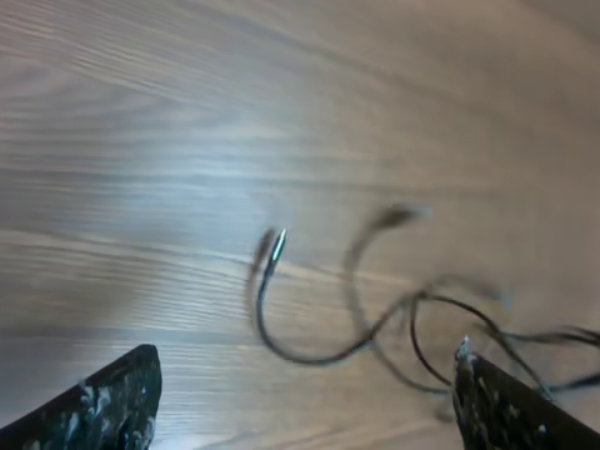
The point at (x=404, y=203) has a depth from the camera of 44 cm.
From the lens, the point at (x=119, y=234) is about 33 cm away.
The depth of the point at (x=366, y=299) exceeds that of the point at (x=55, y=314) by 11 cm.
From where the picture was taken, the point at (x=396, y=224) is about 44 cm away.
The camera is separated from the point at (x=316, y=138) by 40 cm.
Measured point to point, the point at (x=119, y=234) and the point at (x=316, y=138) are 20 cm apart.
The distance between the camera and the point at (x=269, y=173) comes out to 38 cm.
The point at (x=269, y=173) and the point at (x=55, y=314) sit about 21 cm from each other.
